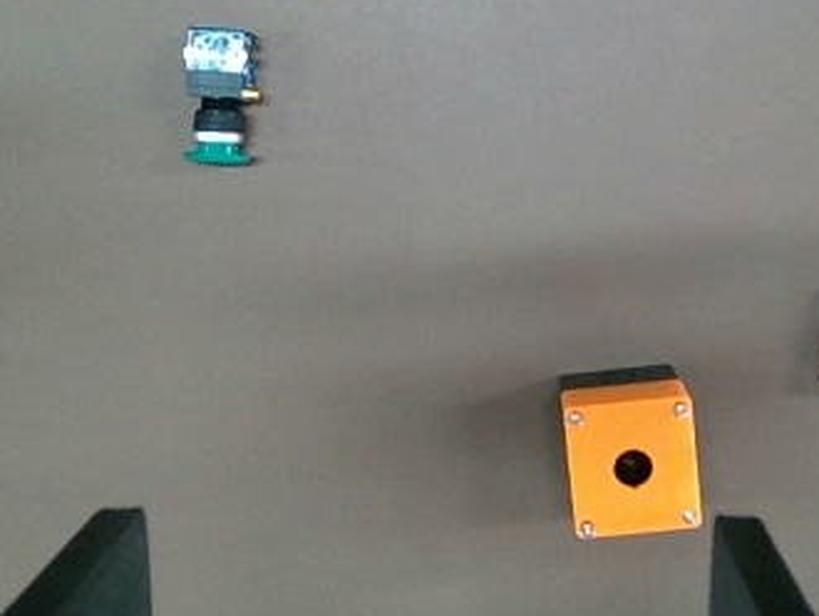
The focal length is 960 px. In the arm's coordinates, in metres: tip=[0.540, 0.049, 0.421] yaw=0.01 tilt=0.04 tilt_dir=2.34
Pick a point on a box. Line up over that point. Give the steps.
Box: at (629, 455)
Spot straight below the gripper: (500, 229)
Error right in the image ≈ 0.073 m
Error up in the image ≈ -0.126 m
Image right, in the arm's axes = (cos(yaw), sin(yaw)) = (cos(0.01), sin(0.01)) = (1.000, 0.010)
Image up, in the arm's axes = (-sin(yaw), cos(yaw)) = (-0.010, 1.000)
Move = error right × image right + error up × image up = 0.073 × (1.000, 0.010) + (-0.126) × (-0.010, 1.000) = (0.074, -0.125) m
Target = tip + move = (0.540, 0.049) + (0.074, -0.125) = (0.614, -0.076) m
Distance to move = √(0.074² + (-0.125)²) = 0.145 m
Lined up to begin with (within 0.02 m)? 0.145 ≥ 0.02, so no
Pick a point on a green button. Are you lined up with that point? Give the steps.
Green button: at (222, 103)
Spot straight below the gripper: (500, 229)
Error right in the image ≈ -0.161 m
Error up in the image ≈ 0.080 m
Image right, in the arm's axes = (cos(yaw), sin(yaw)) = (cos(0.01), sin(0.01)) = (1.000, 0.010)
Image up, in the arm's axes = (-sin(yaw), cos(yaw)) = (-0.010, 1.000)
Move = error right × image right + error up × image up = -0.161 × (1.000, 0.010) + 0.080 × (-0.010, 1.000) = (-0.162, 0.078) m
Target = tip + move = (0.540, 0.049) + (-0.162, 0.078) = (0.378, 0.127) m
Distance to move = √((-0.162)² + 0.078²) = 0.180 m
Lined up (within 0.02 m)? 0.180 ≥ 0.02, so no
